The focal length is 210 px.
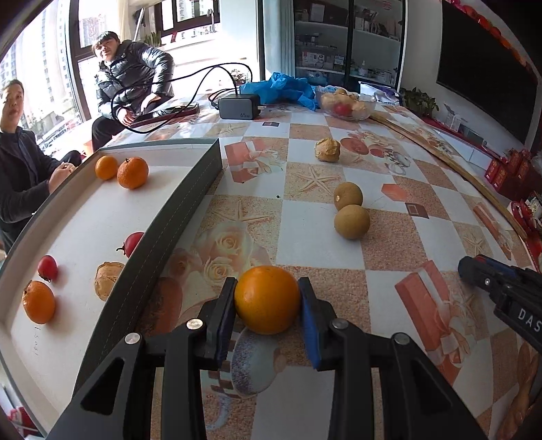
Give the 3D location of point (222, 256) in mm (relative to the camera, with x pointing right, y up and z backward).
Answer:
(-34, -26, -143)

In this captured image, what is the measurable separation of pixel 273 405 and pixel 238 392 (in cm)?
2.0

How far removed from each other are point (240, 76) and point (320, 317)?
137.4 cm

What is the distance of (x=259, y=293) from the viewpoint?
0.094 meters

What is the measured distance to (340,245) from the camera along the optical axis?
0.493ft

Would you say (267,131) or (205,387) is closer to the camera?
(205,387)

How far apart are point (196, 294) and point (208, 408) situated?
0.235ft

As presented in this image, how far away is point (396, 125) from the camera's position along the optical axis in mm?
346

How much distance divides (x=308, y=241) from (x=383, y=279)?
6.3 cm

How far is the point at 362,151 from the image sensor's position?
260 millimetres

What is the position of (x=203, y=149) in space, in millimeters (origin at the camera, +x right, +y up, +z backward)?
(-70, 76, -207)

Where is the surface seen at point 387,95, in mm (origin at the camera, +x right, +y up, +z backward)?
(897, 971, -1244)

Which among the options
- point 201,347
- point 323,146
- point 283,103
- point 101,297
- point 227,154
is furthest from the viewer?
point 283,103

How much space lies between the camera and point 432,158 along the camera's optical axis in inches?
10.78

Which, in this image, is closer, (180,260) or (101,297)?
(101,297)

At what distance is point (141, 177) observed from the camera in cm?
19.2

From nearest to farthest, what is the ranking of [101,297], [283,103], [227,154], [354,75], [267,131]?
[101,297], [227,154], [267,131], [283,103], [354,75]

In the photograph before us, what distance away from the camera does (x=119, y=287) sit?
0.087m

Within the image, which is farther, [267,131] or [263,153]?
[267,131]

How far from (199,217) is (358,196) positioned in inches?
5.16

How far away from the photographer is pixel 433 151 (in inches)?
10.93

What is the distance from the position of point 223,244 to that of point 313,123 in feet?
0.891

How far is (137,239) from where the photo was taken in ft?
0.412
